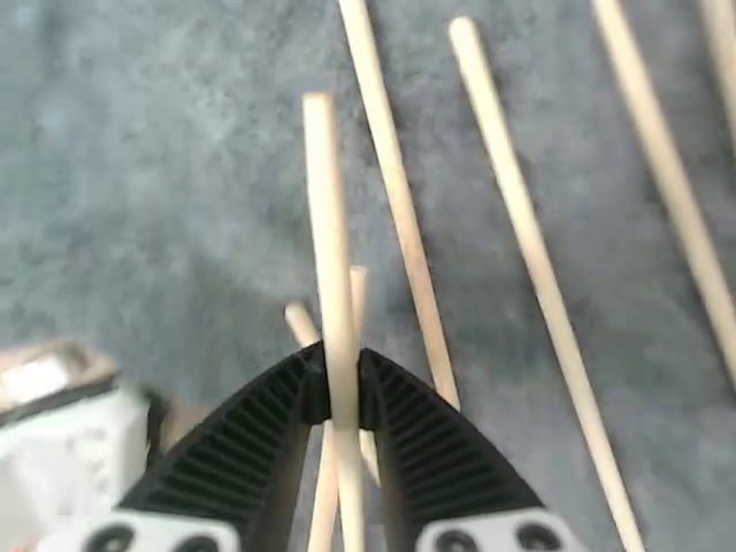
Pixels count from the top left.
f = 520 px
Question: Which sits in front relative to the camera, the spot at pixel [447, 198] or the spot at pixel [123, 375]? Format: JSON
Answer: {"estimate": "spot at pixel [447, 198]"}

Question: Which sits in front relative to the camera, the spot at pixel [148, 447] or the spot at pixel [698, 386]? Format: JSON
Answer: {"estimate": "spot at pixel [698, 386]"}

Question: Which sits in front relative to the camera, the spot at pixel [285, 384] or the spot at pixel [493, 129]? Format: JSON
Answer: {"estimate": "spot at pixel [285, 384]"}

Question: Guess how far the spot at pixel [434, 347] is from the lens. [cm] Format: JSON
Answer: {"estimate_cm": 15.3}

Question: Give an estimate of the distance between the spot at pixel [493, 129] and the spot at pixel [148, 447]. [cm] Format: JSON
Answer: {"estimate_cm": 15.0}

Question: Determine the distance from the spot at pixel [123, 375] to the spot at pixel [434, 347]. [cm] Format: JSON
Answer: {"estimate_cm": 10.3}

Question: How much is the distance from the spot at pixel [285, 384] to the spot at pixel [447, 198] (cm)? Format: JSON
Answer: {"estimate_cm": 6.6}

